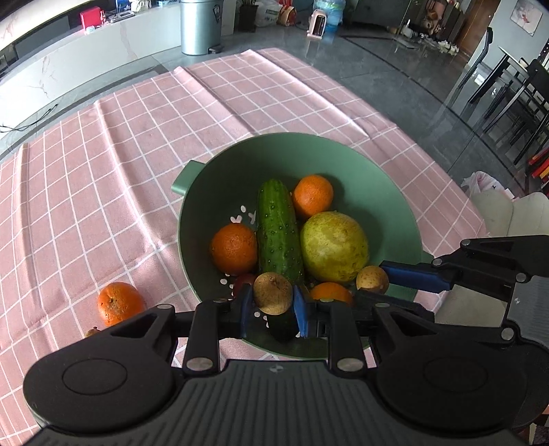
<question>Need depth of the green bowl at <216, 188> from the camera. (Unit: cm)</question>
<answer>21.7 centimeters.</answer>
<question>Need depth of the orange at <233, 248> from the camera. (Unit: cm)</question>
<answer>20.9 centimeters.</answer>
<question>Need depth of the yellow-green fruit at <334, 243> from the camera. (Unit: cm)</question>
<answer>20.7 centimeters.</answer>
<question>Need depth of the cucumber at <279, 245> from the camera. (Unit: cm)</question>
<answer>21.0 centimeters.</answer>
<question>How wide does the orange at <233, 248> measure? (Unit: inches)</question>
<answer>1.6 inches.</answer>
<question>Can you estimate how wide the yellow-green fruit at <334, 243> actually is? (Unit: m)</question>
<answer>0.058 meters.</answer>
